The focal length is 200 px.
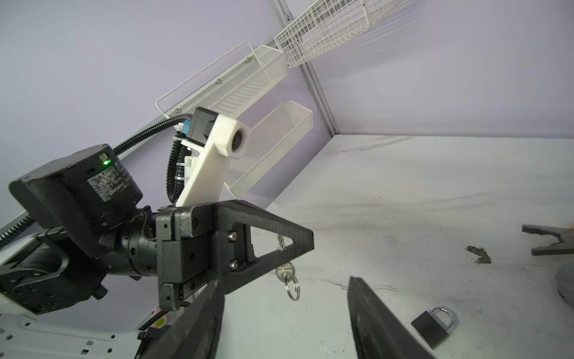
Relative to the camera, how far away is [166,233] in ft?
0.456

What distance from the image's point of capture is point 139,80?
501mm

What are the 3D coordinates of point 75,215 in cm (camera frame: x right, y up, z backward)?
(-15.9, -3.0, -15.4)

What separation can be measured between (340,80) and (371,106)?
0.435ft

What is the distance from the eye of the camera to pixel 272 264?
0.158 metres

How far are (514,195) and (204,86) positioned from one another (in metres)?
0.705

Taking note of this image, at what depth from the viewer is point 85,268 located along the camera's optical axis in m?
0.184

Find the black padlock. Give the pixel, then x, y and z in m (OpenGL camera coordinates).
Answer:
[432,326], at (0.200, -0.192, -0.270)

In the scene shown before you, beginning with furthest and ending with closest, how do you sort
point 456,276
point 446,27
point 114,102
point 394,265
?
point 114,102, point 446,27, point 394,265, point 456,276

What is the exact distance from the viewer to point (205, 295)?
80 millimetres

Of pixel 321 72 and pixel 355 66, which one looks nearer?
pixel 355 66

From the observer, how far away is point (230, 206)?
0.165m

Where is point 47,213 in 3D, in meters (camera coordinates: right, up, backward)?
(-0.182, -0.029, -0.155)

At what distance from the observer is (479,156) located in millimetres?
423

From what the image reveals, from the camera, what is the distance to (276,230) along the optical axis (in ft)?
0.526

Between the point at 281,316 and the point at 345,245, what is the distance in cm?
18.7

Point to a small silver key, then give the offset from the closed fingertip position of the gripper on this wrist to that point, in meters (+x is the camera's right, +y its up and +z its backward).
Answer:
[284, 269], offset (0.002, -0.023, -0.071)

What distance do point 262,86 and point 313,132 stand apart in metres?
0.340

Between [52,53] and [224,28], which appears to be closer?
[52,53]
